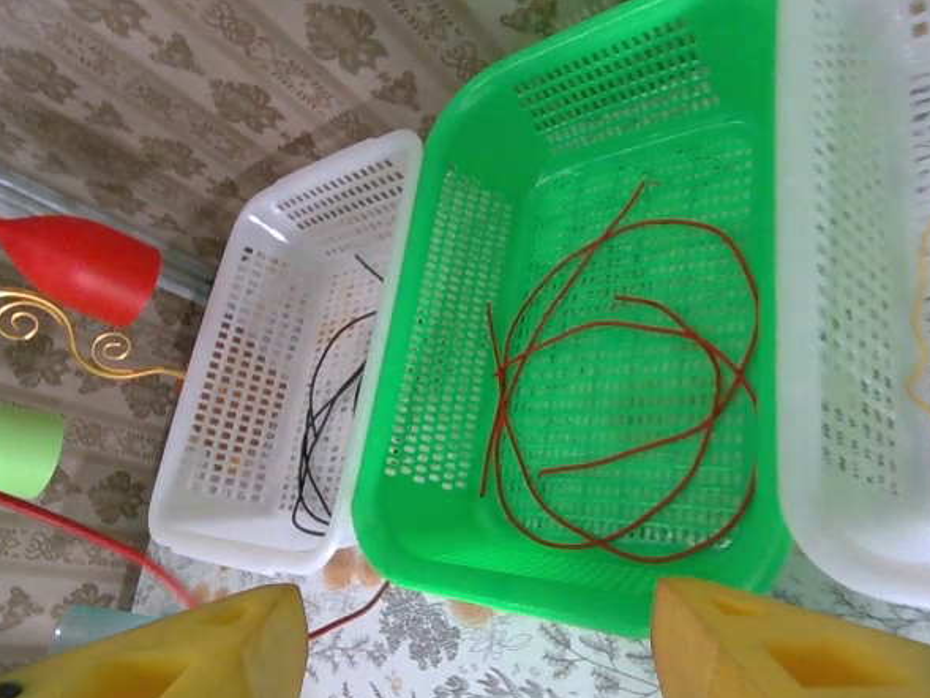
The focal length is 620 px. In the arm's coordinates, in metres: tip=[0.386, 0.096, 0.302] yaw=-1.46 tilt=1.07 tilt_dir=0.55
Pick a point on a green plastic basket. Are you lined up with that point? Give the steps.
Green plastic basket: at (654, 90)
Spot straight below the gripper: (835, 659)
Gap right in the picture ≈ -0.011 m
Gap up in the picture ≈ 0.364 m
Picture right, in the arm's axes = (cos(yaw), sin(yaw)) = (cos(-1.46), sin(-1.46)) = (0.111, -0.994)
Picture up, in the arm's axes = (-sin(yaw), cos(yaw)) = (0.994, 0.111)
Move = gap right * picture right + gap up * picture up = -0.011 * (0.111, -0.994) + 0.364 * (0.994, 0.111) = (0.361, 0.051) m
Target = tip + move = (0.386, 0.096) + (0.361, 0.051) = (0.747, 0.147) m
Distance to move = sqrt(0.361^2 + 0.051^2) = 0.365 m
Lined up (within 0.02 m)? 0.365 >= 0.02, so no
